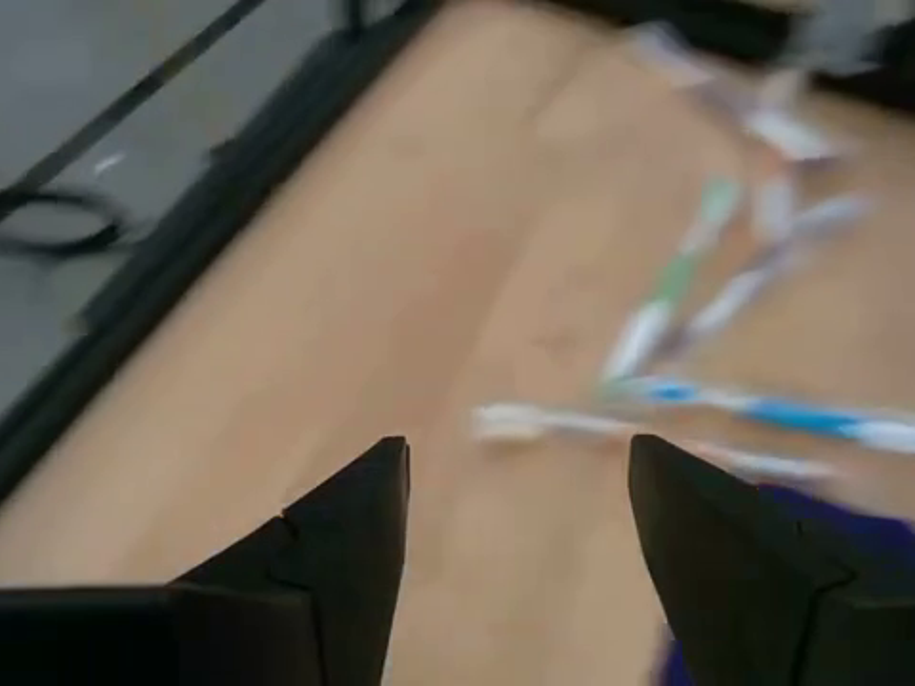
Determine the axial distance between the fingertips and the toothbrush located at (893, 431). No need to be exact. 19 cm
Can you confirm the toothbrush located at (893, 431) lies to the right of the end effector? Answer yes or no. yes
